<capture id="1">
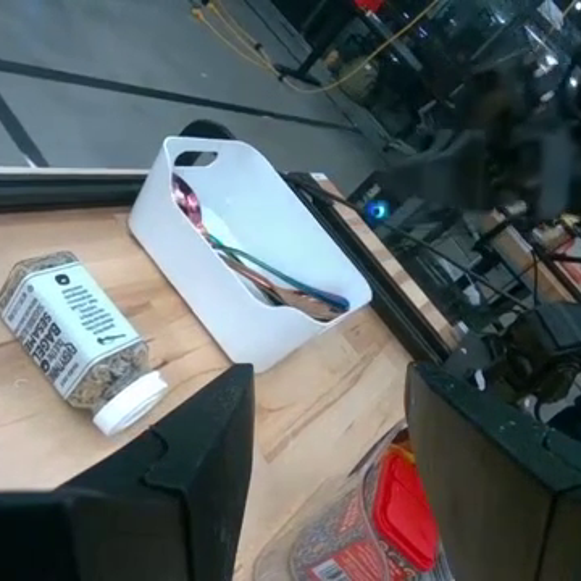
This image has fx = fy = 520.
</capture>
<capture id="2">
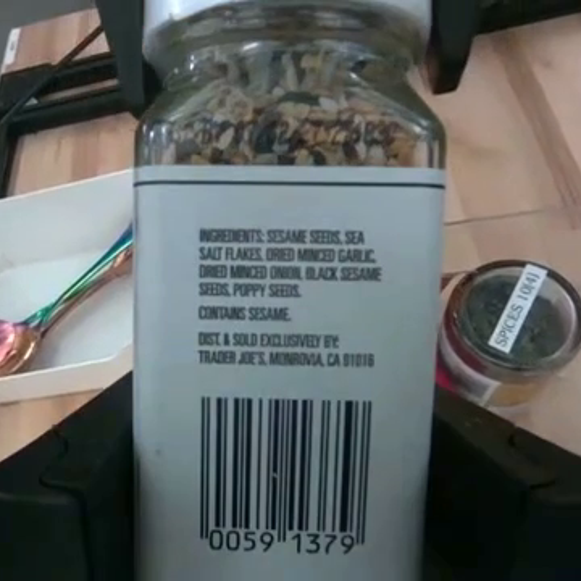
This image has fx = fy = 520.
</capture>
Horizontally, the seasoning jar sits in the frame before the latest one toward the left.
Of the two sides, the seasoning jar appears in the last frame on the right.
